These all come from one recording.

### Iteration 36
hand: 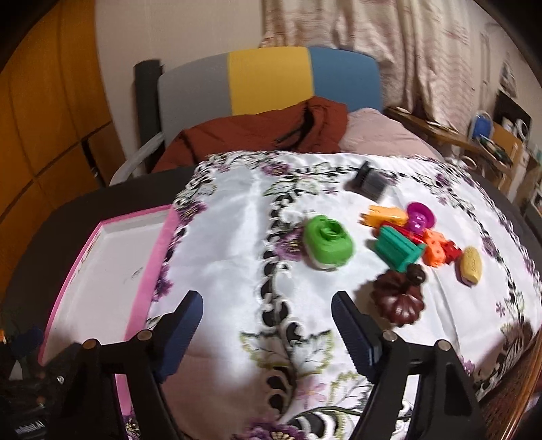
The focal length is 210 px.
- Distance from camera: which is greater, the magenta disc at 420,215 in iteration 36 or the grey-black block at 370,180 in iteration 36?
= grey-black block
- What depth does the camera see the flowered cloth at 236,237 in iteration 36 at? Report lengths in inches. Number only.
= 11.3

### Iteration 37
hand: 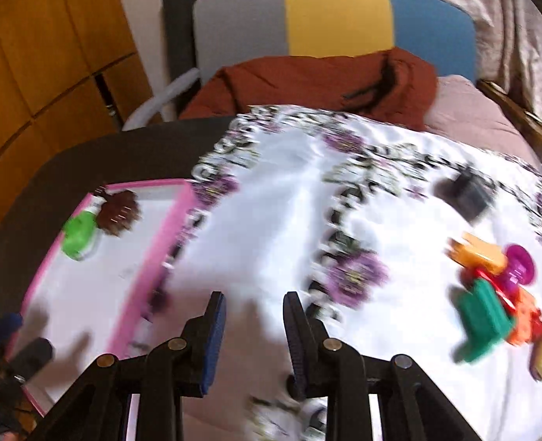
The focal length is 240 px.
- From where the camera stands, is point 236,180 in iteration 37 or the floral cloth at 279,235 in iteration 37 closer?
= floral cloth at 279,235 in iteration 37
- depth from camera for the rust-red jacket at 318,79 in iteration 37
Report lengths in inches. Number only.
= 22.9
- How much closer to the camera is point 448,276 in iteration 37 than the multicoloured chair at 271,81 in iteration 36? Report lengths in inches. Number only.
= 22.4
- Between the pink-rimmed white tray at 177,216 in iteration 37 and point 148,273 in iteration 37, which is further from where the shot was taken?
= pink-rimmed white tray at 177,216 in iteration 37
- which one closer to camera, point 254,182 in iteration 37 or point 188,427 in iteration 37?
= point 188,427 in iteration 37
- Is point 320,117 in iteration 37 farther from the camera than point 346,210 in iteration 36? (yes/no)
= yes
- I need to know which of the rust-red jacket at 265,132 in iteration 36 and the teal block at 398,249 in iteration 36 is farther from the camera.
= rust-red jacket
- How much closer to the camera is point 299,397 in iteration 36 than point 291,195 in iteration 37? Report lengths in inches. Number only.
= 5.1
